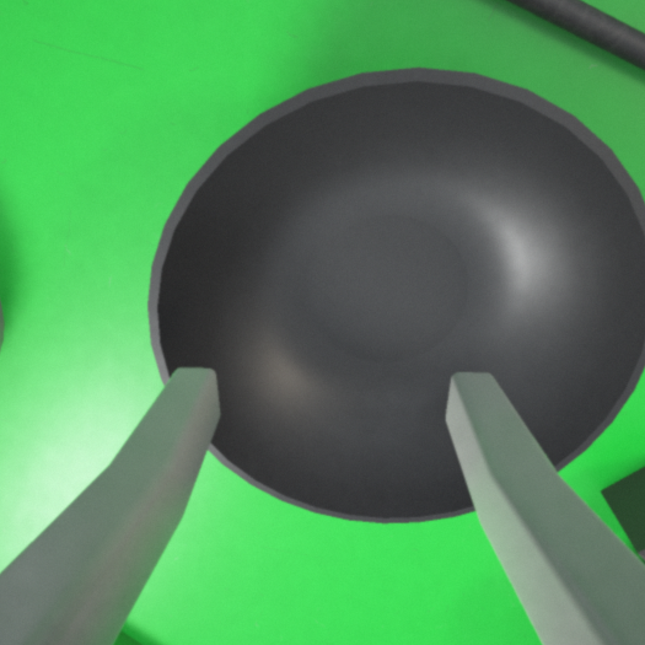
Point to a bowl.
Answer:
(404, 285)

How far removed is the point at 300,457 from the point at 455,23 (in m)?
0.16

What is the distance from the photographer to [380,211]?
0.570ft

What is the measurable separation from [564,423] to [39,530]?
27.0 centimetres

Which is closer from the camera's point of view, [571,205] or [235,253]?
[571,205]

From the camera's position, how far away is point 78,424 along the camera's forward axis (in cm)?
23.1

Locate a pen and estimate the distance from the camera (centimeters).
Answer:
(585, 22), 14.2 centimeters

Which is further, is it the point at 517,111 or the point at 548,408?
the point at 548,408

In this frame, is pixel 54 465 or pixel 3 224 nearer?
pixel 3 224

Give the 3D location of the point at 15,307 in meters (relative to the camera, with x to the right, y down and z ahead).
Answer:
(-0.128, -0.006, 0.203)

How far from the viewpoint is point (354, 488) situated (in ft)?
0.63

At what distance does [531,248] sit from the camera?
0.17 m

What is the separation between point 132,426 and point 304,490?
0.312ft

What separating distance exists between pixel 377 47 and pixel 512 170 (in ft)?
0.19

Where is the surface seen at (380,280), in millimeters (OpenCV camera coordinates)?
(22, -16, 186)

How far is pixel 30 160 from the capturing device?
0.17m

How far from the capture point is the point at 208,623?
298mm

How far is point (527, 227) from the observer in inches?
6.46

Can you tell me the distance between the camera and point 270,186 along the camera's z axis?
0.16 metres
